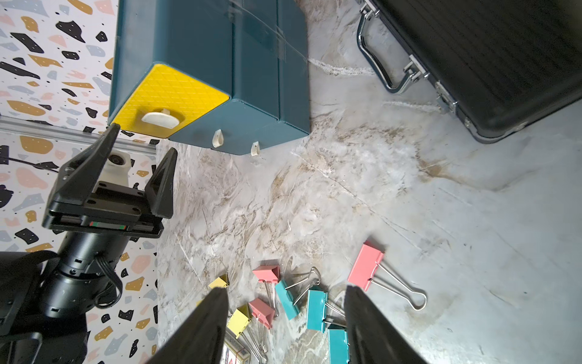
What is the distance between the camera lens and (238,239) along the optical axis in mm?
430

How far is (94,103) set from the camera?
1.925 feet

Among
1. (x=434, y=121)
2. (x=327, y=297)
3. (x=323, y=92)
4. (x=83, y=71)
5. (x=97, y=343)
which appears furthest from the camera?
(x=97, y=343)

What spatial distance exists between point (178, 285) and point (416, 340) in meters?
0.604

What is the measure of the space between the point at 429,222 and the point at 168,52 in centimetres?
29.4

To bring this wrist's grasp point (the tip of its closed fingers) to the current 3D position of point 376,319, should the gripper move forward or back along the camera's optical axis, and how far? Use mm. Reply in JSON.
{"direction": "back", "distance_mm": 24}

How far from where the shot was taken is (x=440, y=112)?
0.223m

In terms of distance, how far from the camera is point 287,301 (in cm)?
31.0

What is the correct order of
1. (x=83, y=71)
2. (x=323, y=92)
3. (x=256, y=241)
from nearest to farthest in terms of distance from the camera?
(x=323, y=92)
(x=256, y=241)
(x=83, y=71)

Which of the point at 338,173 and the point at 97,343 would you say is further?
the point at 97,343

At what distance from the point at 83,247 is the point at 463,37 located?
0.398 metres

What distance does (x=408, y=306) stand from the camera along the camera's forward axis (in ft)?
0.747

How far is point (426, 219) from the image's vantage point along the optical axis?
224mm

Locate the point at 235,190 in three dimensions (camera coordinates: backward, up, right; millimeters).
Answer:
(-451, -19, -113)

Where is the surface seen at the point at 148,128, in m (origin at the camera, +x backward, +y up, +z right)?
(-0.256, 0.061, -0.174)

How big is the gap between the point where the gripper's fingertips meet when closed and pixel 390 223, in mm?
196

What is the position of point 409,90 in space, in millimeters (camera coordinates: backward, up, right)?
(-244, 100, 147)

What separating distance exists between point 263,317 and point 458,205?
318 millimetres

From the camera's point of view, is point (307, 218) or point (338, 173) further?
point (307, 218)

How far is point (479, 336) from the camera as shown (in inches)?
7.47

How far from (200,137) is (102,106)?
0.530 metres

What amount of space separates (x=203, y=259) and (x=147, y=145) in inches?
22.26

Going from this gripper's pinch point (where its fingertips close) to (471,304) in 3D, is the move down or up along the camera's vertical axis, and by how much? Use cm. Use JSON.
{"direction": "down", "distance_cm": 6.0}

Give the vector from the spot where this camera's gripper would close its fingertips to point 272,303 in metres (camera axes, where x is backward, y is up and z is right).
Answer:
(-0.263, -0.151, -0.027)

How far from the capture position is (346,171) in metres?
0.288

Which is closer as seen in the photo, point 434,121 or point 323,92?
point 434,121

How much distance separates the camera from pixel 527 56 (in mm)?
141
